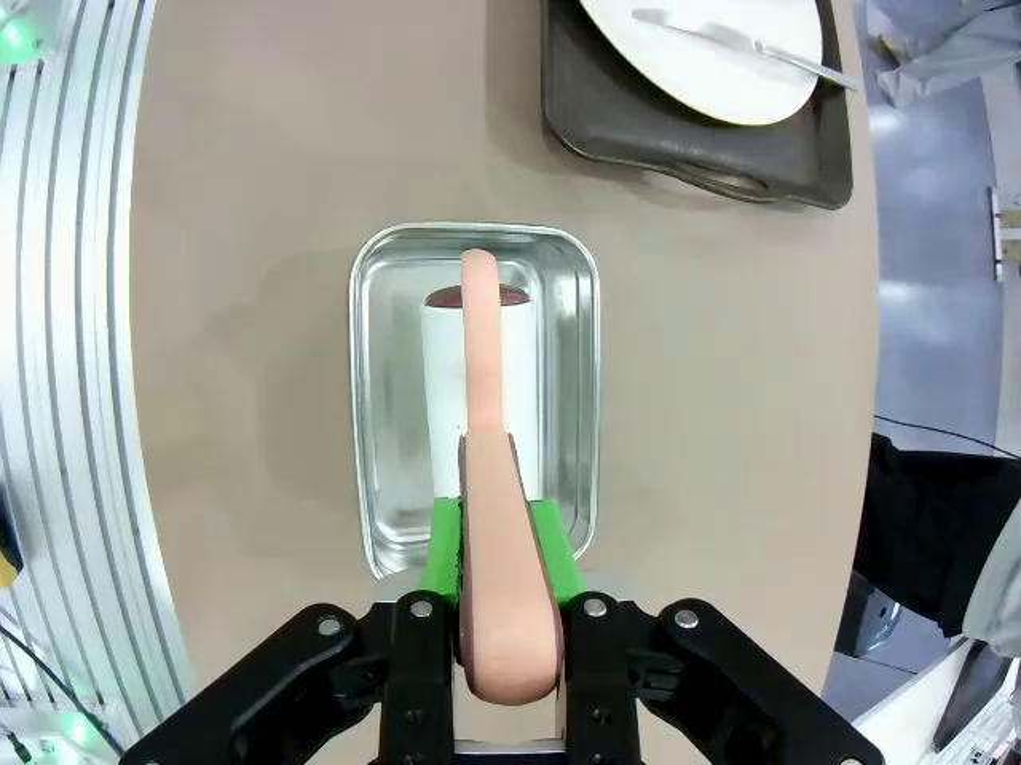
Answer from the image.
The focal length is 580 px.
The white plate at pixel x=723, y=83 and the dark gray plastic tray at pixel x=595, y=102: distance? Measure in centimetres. The distance is about 10.6 cm.
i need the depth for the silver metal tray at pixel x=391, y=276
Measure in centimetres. About 31.0 cm.
